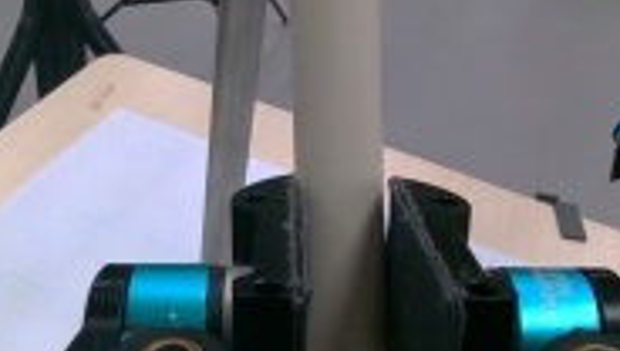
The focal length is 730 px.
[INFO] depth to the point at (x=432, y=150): 1.773m
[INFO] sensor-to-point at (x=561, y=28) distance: 2.385m
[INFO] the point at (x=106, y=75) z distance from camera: 0.690m
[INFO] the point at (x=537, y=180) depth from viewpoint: 1.742m
